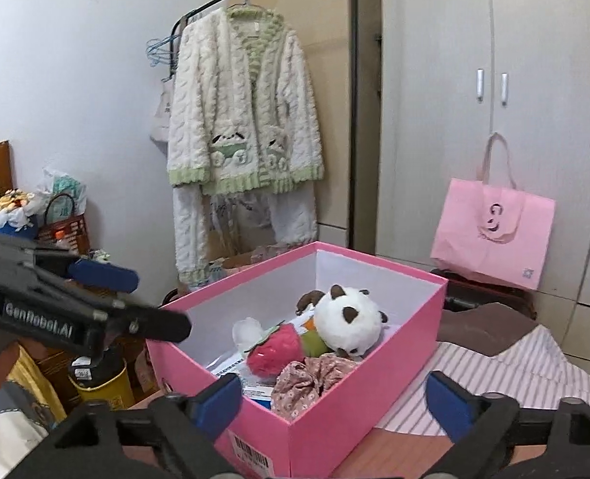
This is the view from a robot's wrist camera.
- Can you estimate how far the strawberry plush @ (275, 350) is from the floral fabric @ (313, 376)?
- Approximately 47mm
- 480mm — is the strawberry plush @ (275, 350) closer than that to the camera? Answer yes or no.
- Yes
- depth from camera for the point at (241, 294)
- Approximately 427mm
